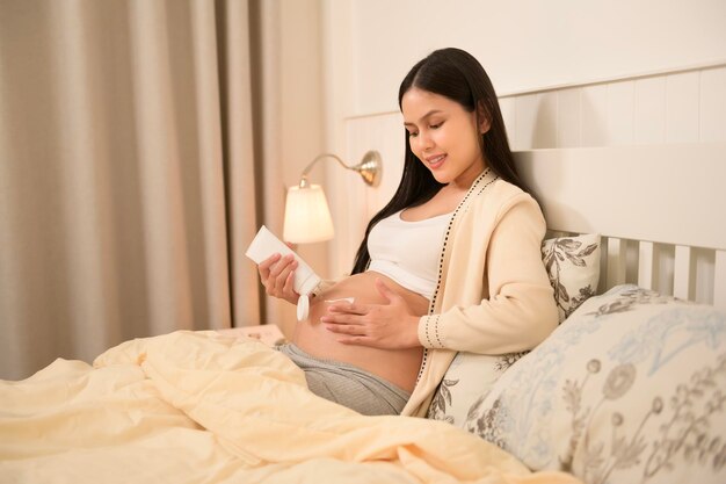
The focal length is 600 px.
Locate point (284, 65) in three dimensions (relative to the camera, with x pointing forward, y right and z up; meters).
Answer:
(2.46, -0.32, 0.72)

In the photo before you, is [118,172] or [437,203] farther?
[118,172]

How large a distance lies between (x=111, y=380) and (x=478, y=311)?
714mm

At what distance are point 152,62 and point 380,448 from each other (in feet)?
5.48

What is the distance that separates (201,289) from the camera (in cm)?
236

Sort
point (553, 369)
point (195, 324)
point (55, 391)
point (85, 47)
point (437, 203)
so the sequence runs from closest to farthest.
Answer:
point (553, 369)
point (55, 391)
point (437, 203)
point (85, 47)
point (195, 324)

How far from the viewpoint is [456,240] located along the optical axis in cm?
128

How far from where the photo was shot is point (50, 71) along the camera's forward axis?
201 centimetres

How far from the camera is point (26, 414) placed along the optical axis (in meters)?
1.05

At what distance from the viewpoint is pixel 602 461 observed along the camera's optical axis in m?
0.77

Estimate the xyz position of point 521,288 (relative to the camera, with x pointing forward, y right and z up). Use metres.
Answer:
(1.12, 0.29, -0.09)

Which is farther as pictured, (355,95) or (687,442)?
(355,95)

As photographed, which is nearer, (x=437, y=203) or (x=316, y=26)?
(x=437, y=203)

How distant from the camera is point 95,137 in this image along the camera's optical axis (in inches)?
79.7

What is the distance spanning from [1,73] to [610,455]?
2028mm

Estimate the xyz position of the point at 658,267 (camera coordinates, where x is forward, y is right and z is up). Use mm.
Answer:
(1118, 547, -47)

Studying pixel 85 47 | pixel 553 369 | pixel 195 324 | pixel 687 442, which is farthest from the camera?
pixel 195 324

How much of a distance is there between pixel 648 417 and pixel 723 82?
62 centimetres

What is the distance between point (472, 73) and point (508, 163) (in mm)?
213

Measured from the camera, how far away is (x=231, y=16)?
7.13 ft

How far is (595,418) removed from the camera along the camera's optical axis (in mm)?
794

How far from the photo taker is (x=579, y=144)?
132 centimetres

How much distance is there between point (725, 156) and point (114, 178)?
74.6 inches
